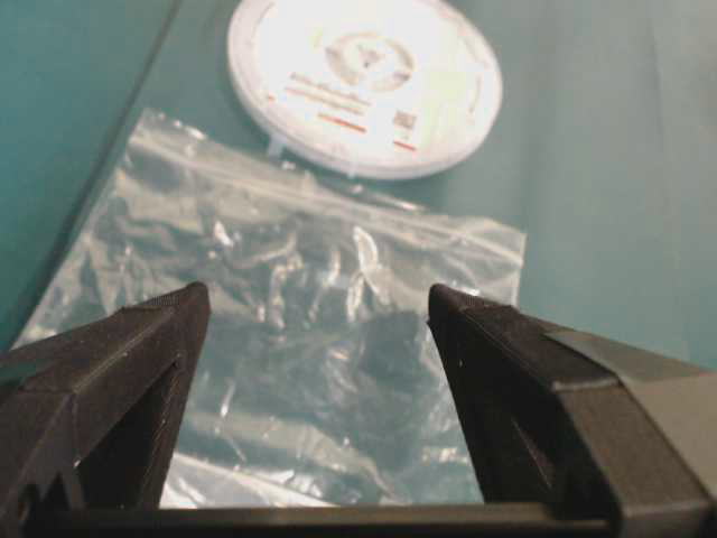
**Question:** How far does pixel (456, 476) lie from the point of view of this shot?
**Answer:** 33.5 cm.

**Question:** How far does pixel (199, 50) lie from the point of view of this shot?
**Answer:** 45.4 cm.

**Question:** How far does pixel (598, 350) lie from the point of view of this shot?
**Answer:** 9.7 cm.

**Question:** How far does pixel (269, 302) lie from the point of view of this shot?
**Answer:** 36.4 cm.

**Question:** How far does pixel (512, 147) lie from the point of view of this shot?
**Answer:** 46.3 cm.

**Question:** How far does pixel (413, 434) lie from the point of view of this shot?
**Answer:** 34.2 cm.

